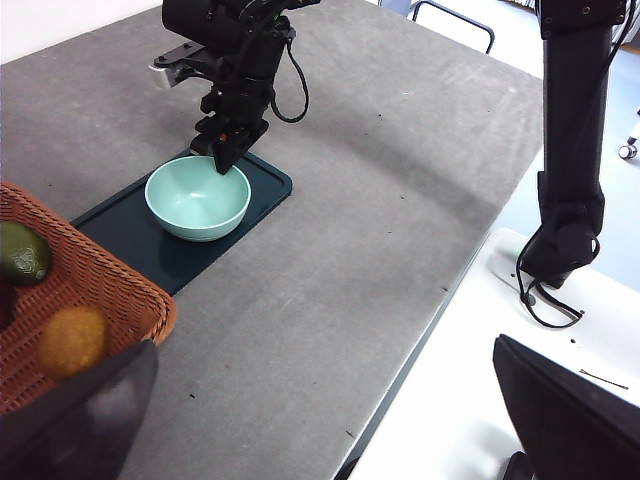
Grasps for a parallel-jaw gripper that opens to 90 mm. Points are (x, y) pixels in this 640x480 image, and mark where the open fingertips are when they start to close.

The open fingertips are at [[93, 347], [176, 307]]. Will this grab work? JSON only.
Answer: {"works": false, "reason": "finger_hits_object"}

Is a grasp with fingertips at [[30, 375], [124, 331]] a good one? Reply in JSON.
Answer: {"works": true}

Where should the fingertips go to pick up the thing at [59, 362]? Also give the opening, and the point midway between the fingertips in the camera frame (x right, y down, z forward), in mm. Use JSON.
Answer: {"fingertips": [[30, 376], [121, 323]], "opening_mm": 88, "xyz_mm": [-239, 103, 437]}

